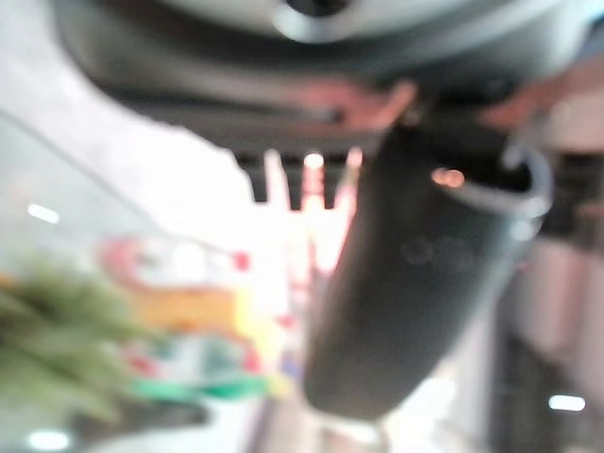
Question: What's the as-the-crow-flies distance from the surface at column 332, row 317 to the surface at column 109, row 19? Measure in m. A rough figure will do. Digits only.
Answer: 0.06

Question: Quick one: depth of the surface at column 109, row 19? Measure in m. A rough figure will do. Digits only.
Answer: 0.04

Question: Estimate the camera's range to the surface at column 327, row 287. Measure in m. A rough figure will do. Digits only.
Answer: 0.07

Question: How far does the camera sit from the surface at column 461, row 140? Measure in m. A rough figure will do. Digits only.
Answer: 0.05

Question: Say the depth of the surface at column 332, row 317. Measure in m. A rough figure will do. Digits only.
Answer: 0.07

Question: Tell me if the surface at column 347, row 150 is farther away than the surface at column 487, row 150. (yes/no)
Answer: Yes

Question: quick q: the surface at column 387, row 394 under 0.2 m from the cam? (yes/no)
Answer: Yes

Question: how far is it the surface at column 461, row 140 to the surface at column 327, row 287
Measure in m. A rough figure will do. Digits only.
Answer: 0.04

